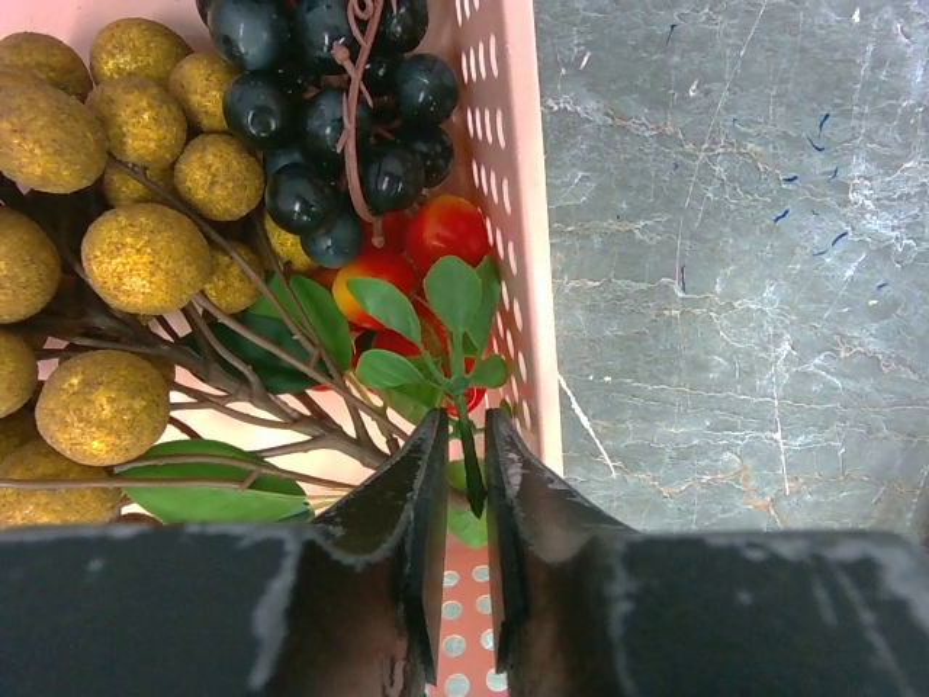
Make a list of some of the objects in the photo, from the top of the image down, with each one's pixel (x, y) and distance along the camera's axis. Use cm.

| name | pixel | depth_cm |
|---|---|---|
| pink plastic basket | [495, 129] | 13.1 |
| black grape bunch | [347, 132] | 13.5 |
| red cherry tomato | [447, 224] | 15.5 |
| red cherry tomato | [394, 224] | 16.4 |
| red cherry tomato | [391, 267] | 16.4 |

